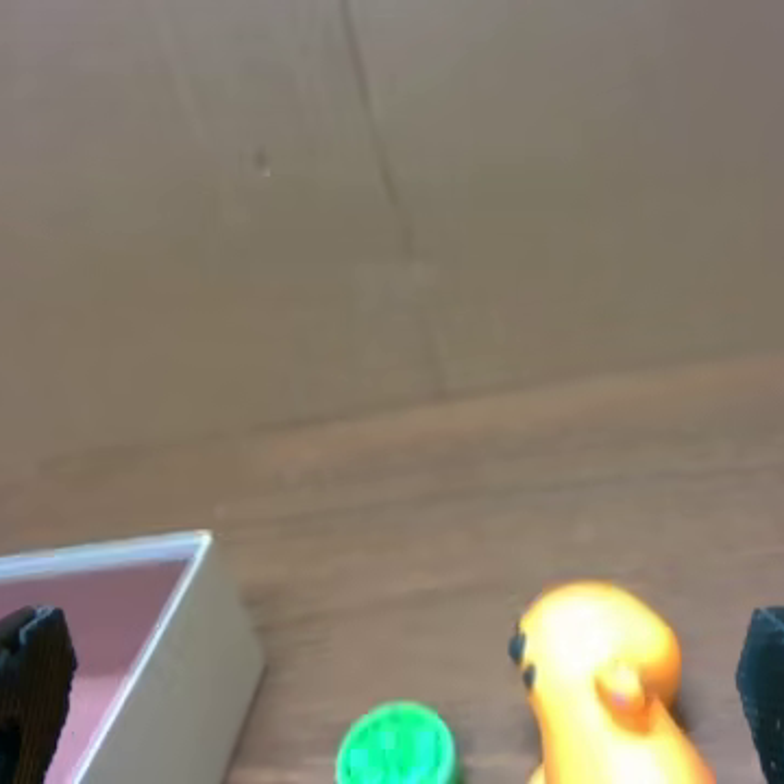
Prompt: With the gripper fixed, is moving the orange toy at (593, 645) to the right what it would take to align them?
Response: No

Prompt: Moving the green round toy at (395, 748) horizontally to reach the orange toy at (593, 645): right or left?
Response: Right

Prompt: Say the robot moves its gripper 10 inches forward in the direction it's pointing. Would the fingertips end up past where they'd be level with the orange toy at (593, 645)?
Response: Yes

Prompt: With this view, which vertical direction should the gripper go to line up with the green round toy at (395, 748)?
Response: Down

